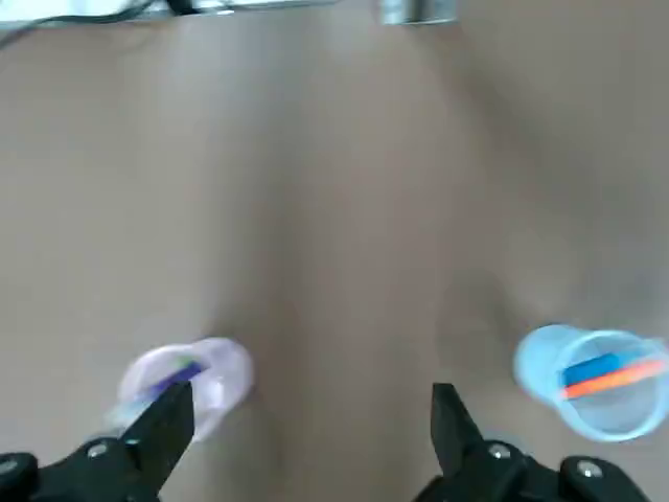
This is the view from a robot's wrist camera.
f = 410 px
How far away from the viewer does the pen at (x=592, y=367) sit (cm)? About 39.2 centimetres.
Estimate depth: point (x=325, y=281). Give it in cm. About 46.1 centimetres.
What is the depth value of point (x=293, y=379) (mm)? About 456 millimetres.
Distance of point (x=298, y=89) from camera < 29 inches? Yes.
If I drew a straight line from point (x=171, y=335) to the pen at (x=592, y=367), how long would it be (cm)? About 44.9 centimetres.
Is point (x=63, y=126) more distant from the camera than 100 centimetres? No.
